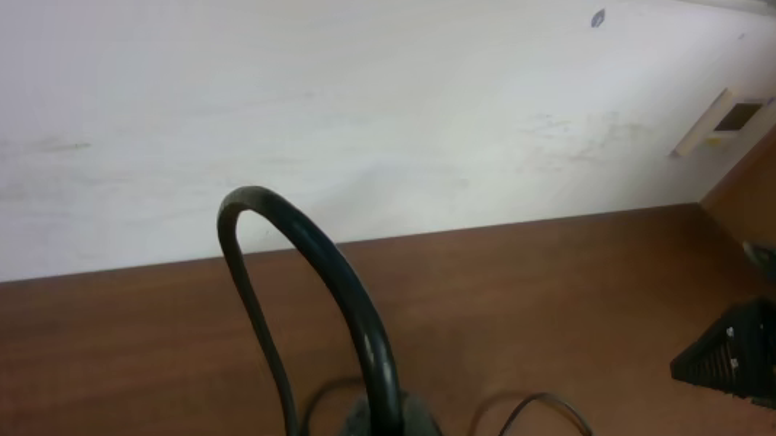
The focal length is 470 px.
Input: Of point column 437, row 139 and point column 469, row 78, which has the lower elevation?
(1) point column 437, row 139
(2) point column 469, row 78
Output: 1
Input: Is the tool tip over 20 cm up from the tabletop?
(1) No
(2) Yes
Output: 2
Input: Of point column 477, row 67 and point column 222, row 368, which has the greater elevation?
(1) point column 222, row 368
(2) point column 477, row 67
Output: 2
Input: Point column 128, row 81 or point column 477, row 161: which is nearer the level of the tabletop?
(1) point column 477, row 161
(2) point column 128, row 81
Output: 1
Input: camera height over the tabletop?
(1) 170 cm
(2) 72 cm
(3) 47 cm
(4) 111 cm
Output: 3
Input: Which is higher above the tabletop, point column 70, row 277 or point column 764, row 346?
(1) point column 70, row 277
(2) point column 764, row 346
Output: 2
